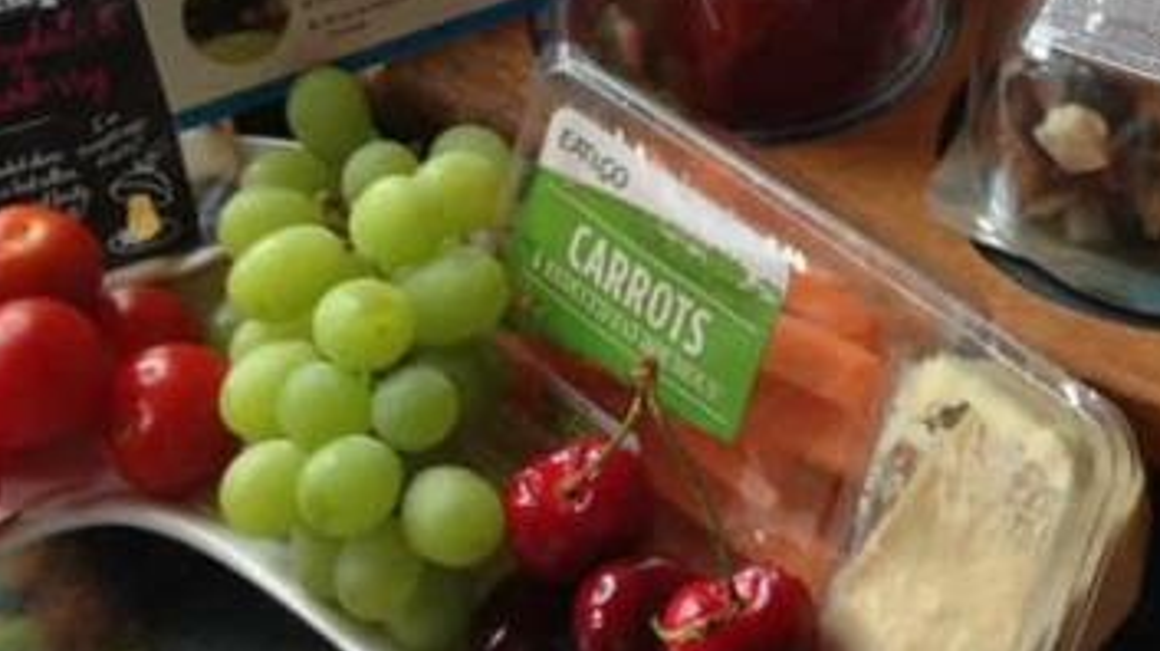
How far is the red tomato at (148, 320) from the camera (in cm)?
90.5
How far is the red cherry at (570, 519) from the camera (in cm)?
81.9
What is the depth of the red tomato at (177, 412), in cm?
87.3
